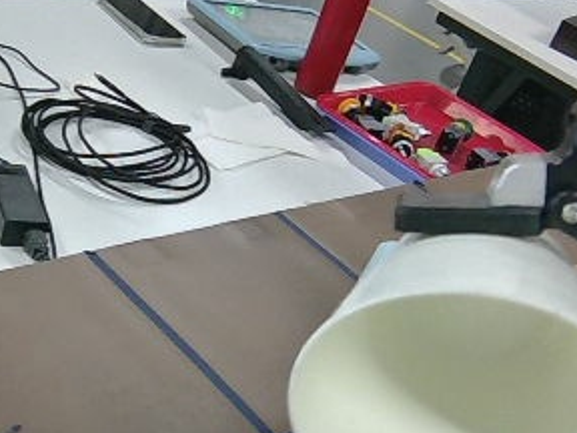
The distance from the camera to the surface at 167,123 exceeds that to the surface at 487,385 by 654 millimetres.
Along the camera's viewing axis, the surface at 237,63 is 1158 millimetres out.
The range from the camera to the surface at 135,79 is 1060 millimetres.
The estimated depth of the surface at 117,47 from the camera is 1106 millimetres.
